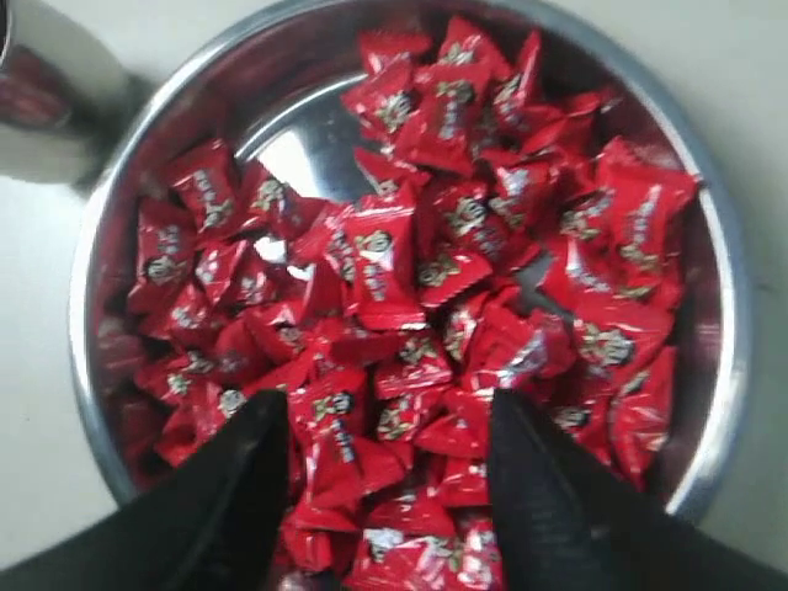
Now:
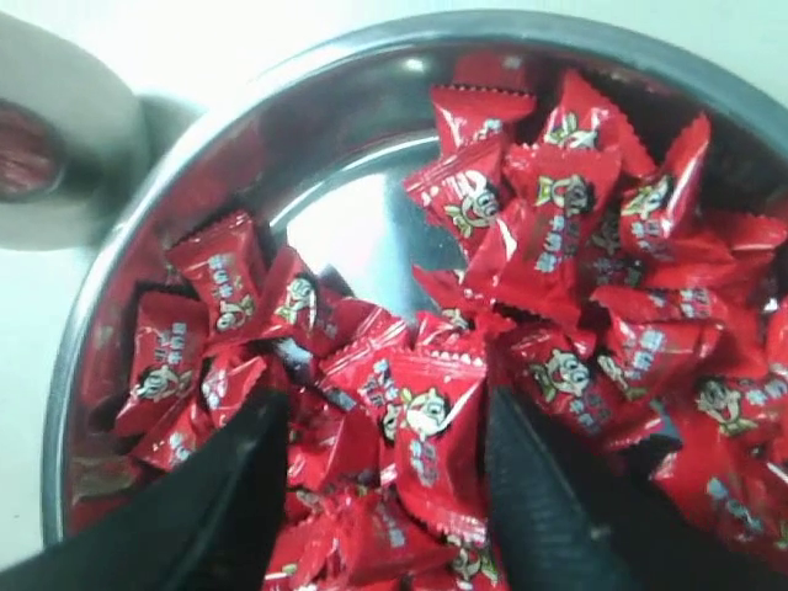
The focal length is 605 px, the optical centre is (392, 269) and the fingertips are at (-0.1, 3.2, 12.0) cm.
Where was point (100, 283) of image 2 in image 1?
[108, 194]
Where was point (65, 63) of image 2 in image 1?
[68, 30]
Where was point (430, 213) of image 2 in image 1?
[363, 119]
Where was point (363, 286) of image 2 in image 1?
[316, 188]
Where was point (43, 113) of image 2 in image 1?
[55, 62]
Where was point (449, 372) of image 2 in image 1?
[388, 218]
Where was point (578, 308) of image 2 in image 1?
[471, 165]
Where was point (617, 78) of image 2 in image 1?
[483, 16]
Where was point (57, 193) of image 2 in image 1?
[64, 130]
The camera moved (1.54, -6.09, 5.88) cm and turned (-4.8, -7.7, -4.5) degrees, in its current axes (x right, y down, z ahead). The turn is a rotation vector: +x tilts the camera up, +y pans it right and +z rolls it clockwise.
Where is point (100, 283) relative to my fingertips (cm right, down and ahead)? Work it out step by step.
Match in image 1: (108, 194)
Lens distortion: small
Without the rotation = (108, 194) rotated by (4.8, 7.7, 4.5) degrees = (207, 129)
Disparity in y = 129 − 283 = -154 px
Pixels from centre = 129 − 269 = -140 px
Depth = (focal length × move down − pixels from centre × move ahead) / disparity = (605 × (-6.09) − (-140) × 5.88) / (-154) = (-3684.45 − (-823.2)) / (-154) = -2861.25 / (-154) = 18.6 cm
Right of the camera = (x − centre x) × depth / focal length = (100 − 392) × 18.6 / 605 = -9.0 cm
Down from the camera = (y − centre y) × depth / focal length = (283 − 269) × 18.6 / 605 = 0.4 cm
Offset = (right, down, depth) − fingertips = (-9.0, 0.4, 18.6) − (-0.1, 3.2, 12.0) = (-8.9, -2.8, 6.6) cm
Would closing now pinch that exact spot? no
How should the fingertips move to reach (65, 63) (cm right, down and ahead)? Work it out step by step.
Match in image 1: (68, 30)
Lens distortion: small
Without the rotation = (68, 30) rotated by (4.8, 7.7, 4.5) degrees = (177, -36)
Disparity in x = 177 − 65 = 112 px
Pixels from centre = 177 − 392 = -215 px
Depth = (focal length × move right − pixels from centre × move ahead) / disparity = (605 × 1.54 − (-215) × 5.88) / 112 = (931.7 − (-1264.2)) / 112 = 2195.9 / 112 = 19.6 cm
Right of the camera ≈ -10.4 cm
Down from the camera ≈ -6.6 cm
Offset = (right, down, depth) − fingertips = (-10.4, -6.6, 19.6) − (-0.1, 3.2, 12.0) = (-10.3, -9.8, 7.6) cm
Would closing now pinch that exact spot? no
